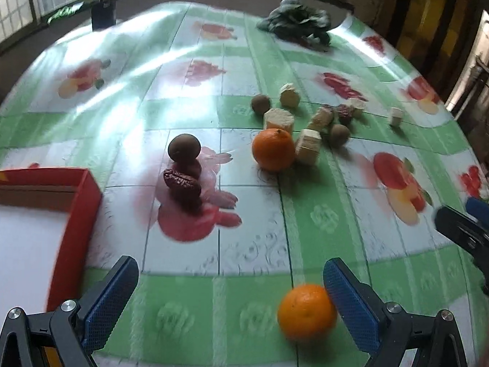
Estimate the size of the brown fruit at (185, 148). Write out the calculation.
Physical size ≈ 2.6 cm
Edge pixels: (167, 148), (200, 148)
Size in the image = 200 - 167 = 33 px
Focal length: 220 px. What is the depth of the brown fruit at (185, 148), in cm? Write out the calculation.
Depth = focal length * physical size / size in the image = 220 * 2.6 / 33 = 17.3 cm
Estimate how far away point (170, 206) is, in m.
0.160
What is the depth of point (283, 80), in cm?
27.4
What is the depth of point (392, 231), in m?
0.155
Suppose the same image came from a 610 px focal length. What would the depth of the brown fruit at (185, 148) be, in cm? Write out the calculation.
Depth = focal length * physical size / size in the image = 610 * 2.6 / 33 = 48.1 cm
